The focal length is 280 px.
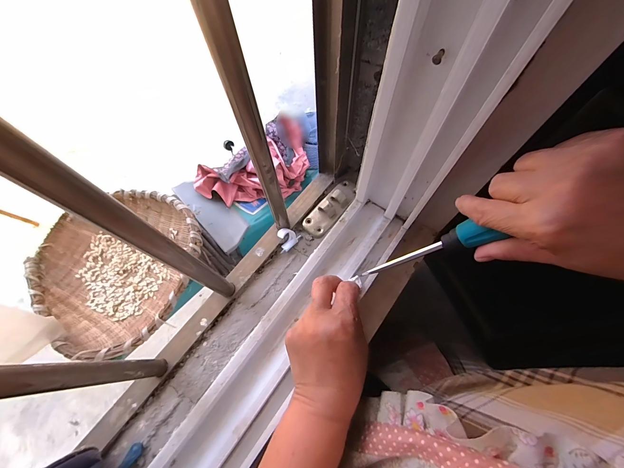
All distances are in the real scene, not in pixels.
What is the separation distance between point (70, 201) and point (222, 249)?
60.4 cm

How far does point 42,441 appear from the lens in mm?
1123

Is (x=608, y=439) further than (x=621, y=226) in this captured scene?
Yes

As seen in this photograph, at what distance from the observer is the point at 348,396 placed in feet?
0.819

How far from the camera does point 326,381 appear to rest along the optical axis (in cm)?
24.9

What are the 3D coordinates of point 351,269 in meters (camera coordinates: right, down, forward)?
(0.049, 0.044, 0.344)

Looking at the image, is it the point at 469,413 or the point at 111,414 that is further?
the point at 111,414

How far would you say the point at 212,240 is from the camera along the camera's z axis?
736mm

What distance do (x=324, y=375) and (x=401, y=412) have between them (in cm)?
7.3

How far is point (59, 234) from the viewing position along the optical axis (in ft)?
2.367

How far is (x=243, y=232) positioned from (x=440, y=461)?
2.077 ft

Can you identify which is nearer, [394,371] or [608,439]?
[608,439]

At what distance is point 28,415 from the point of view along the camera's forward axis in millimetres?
1143

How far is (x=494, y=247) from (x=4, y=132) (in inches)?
11.38

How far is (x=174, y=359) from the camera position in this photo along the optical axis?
1.068 feet

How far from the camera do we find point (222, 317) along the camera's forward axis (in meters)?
0.352

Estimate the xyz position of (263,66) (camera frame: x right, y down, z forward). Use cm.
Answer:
(-15.1, -52.0, 86.1)

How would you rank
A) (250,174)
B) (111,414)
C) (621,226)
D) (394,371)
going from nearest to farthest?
(621,226) < (111,414) < (394,371) < (250,174)

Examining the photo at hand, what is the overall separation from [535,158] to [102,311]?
881 mm

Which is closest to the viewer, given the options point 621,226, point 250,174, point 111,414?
point 621,226

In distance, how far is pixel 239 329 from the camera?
0.342 metres

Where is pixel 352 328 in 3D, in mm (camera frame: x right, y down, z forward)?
(37, 86, 253)

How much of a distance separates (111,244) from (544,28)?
0.917m
